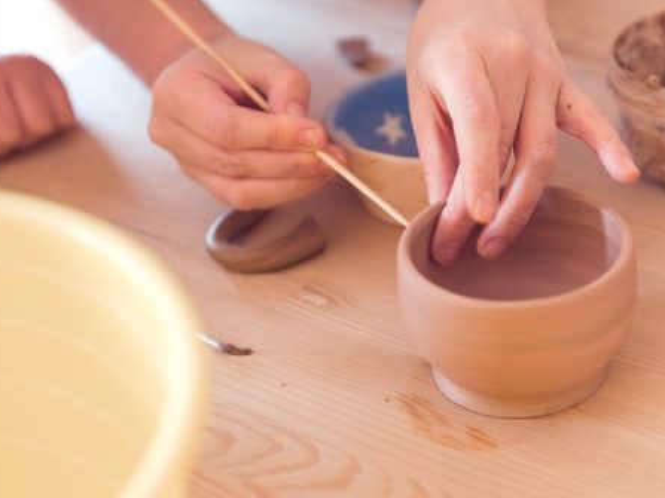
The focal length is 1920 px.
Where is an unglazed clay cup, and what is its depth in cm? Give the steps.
Position in the image: (522, 306)
Endpoints: (418, 348), (633, 265)
Size in pixels = sqrt((633 - 418)^2 + (348 - 265)^2) = 230 px
Physical size ≈ 8.8 cm
Distance = focal length * physical size / size in pixels = 1920 * 8.8 / 230 = 73.5 cm
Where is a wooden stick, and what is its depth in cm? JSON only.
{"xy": [265, 106], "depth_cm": 88.0}
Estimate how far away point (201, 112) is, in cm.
86.9
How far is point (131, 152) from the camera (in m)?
0.974
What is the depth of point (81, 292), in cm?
63.7
